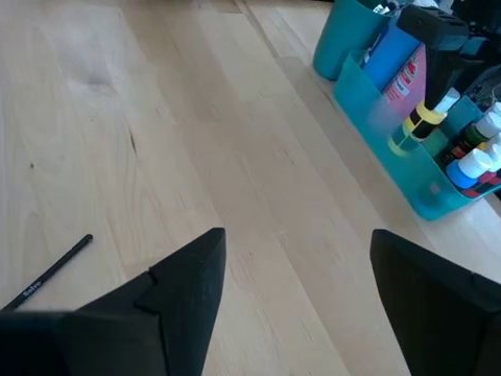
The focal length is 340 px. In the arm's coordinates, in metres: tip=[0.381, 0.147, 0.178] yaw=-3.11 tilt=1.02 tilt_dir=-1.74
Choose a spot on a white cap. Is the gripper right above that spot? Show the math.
White cap: at (475, 163)
Going straight down, the gripper lands at: (206, 351)
Gap right in the picture ≈ 0.256 m
Gap up in the picture ≈ 0.185 m
Picture right, in the arm's axes = (cos(yaw), sin(yaw)) = (cos(-3.11), sin(-3.11)) = (-1.000, -0.032)
Picture up, in the arm's axes = (-sin(yaw), cos(yaw)) = (0.032, -1.000)
Move = gap right × picture right + gap up × picture up = 0.256 × (-1.000, -0.032) + 0.185 × (0.032, -1.000) = (-0.250, -0.193) m
Target = tip + move = (0.381, 0.147) + (-0.250, -0.193) = (0.131, -0.046) m
Distance to move = √((-0.250)² + (-0.193)²) = 0.316 m
Lined up (within 0.02 m)? 0.316 ≥ 0.02, so no
